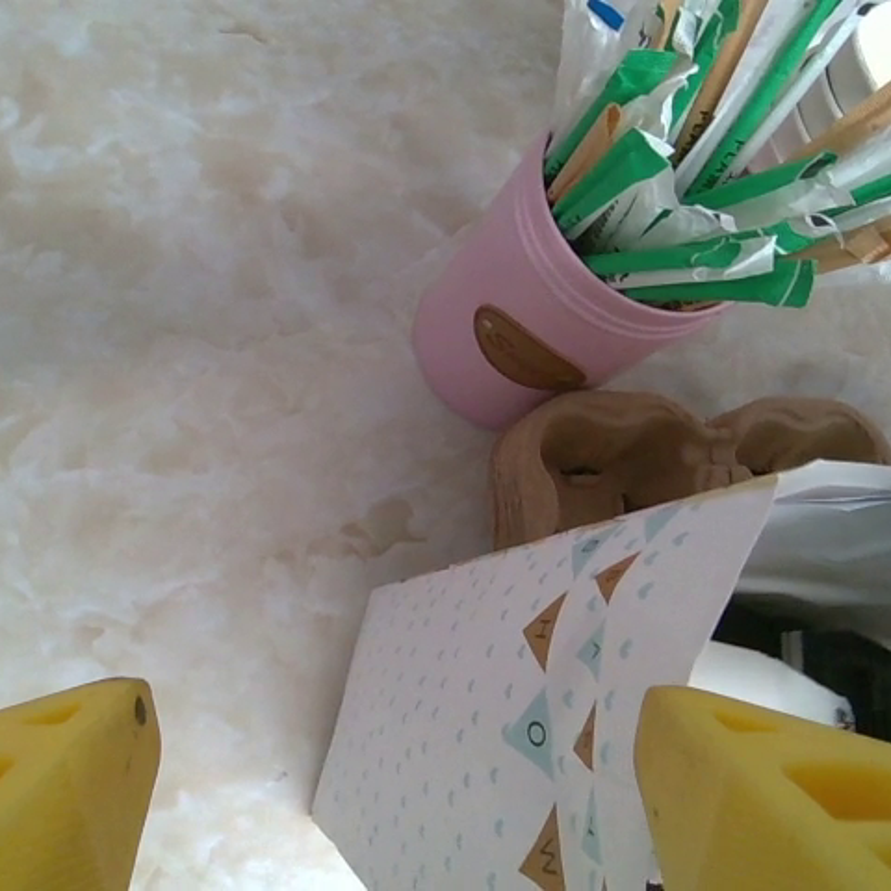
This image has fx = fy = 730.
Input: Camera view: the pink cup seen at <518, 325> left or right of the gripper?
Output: Right.
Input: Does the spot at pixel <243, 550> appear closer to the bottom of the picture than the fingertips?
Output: No.
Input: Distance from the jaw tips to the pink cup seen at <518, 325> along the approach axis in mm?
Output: 238mm.
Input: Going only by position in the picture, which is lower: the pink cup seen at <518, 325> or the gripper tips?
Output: The gripper tips.
